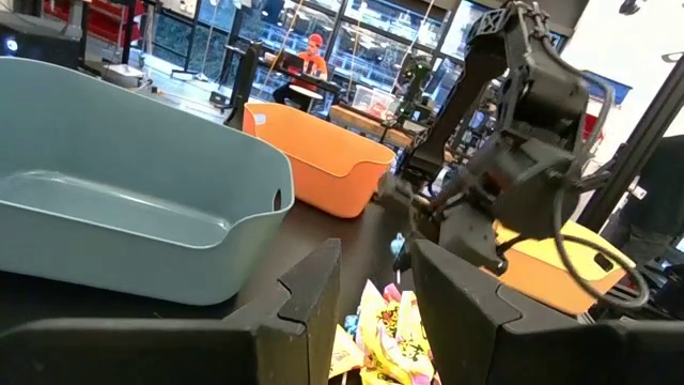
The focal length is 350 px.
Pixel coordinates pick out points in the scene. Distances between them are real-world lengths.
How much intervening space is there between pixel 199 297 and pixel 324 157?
0.485 meters

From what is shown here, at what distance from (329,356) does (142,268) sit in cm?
24.8

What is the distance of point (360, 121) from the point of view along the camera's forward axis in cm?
221.6

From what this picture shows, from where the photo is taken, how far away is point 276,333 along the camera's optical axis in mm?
46

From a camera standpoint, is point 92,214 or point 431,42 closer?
point 92,214

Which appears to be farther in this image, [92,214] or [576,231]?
[576,231]

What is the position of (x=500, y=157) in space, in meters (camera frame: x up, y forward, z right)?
(0.035, 0.318, 0.143)

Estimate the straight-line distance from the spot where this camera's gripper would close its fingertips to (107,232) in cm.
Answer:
23.3

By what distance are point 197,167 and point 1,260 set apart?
0.199m

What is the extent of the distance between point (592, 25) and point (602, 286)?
4711mm

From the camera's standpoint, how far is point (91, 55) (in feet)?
13.095

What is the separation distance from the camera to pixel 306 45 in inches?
164.78

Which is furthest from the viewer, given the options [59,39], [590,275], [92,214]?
[59,39]

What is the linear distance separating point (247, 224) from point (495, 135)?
24.8 cm

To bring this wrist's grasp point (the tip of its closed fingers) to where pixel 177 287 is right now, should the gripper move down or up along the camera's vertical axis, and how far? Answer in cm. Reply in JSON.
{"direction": "down", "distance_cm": 5.8}

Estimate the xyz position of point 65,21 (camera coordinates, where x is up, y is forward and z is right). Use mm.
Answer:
(1714, 3373, -2751)

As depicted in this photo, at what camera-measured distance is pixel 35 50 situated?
2.769 meters

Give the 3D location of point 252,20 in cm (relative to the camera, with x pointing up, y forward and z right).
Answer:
(211.3, 414.8, -111.5)

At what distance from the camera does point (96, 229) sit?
0.249 metres

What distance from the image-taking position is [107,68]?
3.645 m

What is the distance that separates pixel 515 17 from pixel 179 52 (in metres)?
4.868

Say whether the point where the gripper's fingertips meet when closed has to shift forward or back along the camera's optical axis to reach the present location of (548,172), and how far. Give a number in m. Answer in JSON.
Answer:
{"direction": "forward", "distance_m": 0.168}

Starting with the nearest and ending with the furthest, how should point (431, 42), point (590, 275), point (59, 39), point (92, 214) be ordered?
point (92, 214) < point (590, 275) < point (59, 39) < point (431, 42)

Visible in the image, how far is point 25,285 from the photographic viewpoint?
27.5 centimetres

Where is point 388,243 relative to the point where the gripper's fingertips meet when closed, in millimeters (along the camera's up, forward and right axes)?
(-61, 483, 64)

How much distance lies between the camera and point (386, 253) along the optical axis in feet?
1.811
